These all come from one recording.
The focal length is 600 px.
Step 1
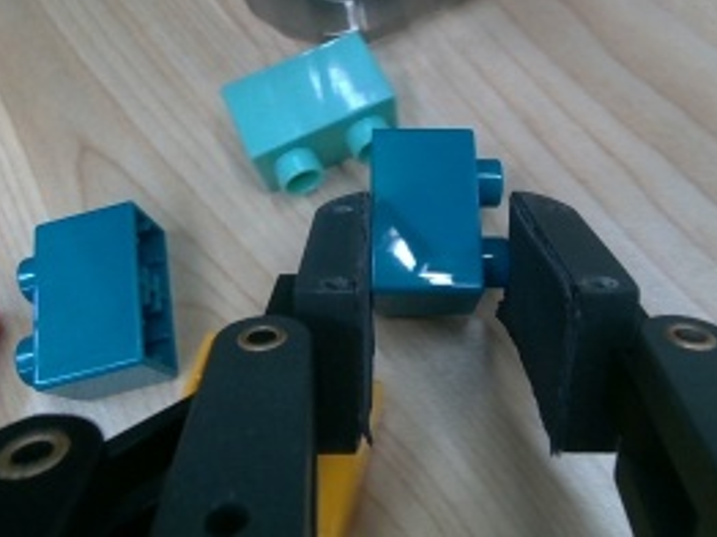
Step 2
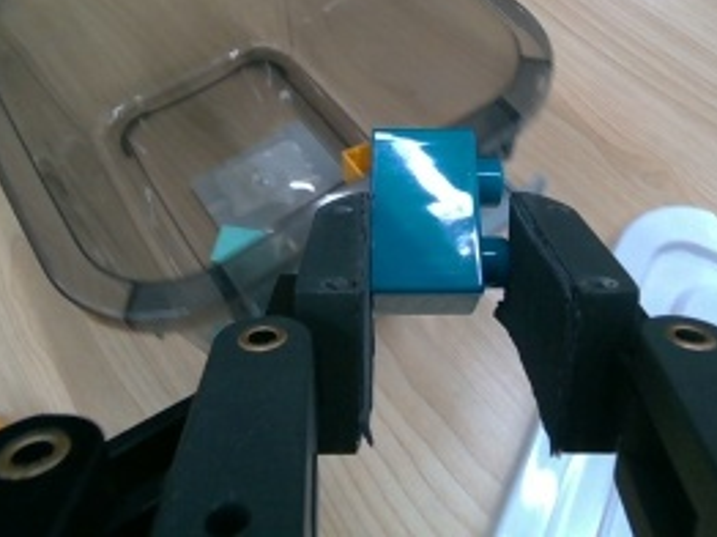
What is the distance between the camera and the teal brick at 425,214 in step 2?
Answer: 3.9 in
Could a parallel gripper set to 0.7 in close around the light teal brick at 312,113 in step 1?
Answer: no
